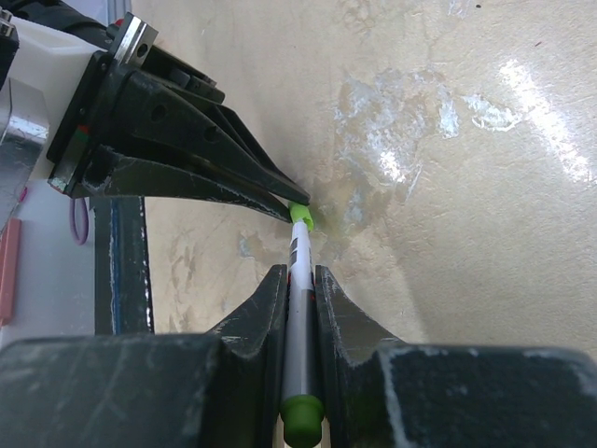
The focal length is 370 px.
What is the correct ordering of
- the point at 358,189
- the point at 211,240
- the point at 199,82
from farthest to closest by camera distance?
the point at 211,240 → the point at 358,189 → the point at 199,82

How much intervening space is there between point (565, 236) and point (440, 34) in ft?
0.43

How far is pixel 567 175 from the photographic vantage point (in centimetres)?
15.4

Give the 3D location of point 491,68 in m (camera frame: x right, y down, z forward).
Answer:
(0.094, -0.081, 0.184)

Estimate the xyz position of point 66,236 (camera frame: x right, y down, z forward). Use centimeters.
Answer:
(-35.1, 1.0, 53.2)

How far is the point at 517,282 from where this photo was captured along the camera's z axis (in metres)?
0.16

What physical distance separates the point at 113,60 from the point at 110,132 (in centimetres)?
2.8

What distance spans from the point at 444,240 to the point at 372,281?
0.150 ft

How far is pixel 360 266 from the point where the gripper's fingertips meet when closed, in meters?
0.07

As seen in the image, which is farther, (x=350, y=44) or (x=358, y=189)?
(x=350, y=44)

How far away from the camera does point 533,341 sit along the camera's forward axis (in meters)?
0.15

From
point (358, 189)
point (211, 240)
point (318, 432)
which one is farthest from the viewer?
point (211, 240)

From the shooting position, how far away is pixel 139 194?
17.1 cm

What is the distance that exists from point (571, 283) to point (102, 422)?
6.74 inches

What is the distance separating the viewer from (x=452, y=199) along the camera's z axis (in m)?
0.18

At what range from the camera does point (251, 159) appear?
19.8 centimetres

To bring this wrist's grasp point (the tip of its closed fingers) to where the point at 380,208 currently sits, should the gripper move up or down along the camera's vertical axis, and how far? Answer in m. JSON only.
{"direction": "up", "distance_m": 0.030}

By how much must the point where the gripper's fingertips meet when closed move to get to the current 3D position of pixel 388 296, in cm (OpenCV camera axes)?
(4.6, 1.8, 4.9)

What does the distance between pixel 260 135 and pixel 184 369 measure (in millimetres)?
277

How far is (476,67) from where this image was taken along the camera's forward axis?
0.19 meters

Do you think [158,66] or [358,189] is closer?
[158,66]

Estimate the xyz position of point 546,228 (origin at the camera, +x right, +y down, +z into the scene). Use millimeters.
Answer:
(103, -1, 156)

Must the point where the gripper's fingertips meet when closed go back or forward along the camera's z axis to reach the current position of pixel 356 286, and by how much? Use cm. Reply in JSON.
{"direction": "forward", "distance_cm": 6.3}

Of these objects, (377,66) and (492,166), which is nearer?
(492,166)

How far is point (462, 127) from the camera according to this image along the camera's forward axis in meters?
0.19

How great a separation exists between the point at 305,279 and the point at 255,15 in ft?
0.97

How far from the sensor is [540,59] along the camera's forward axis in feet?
0.56
